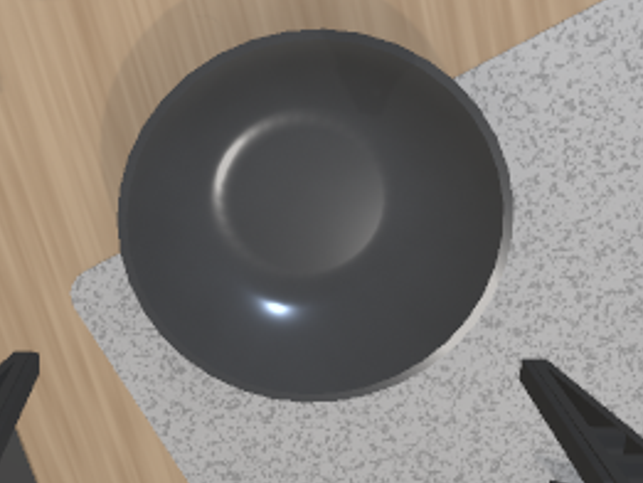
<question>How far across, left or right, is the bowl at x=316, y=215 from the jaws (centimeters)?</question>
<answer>Around 1.7 centimeters right.</answer>
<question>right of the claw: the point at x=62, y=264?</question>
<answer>Nope.</answer>
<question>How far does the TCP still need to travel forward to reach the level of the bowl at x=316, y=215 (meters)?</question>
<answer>Something like 0.089 meters.</answer>
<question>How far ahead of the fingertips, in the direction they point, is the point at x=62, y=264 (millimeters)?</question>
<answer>95 millimeters in the pointing direction.</answer>
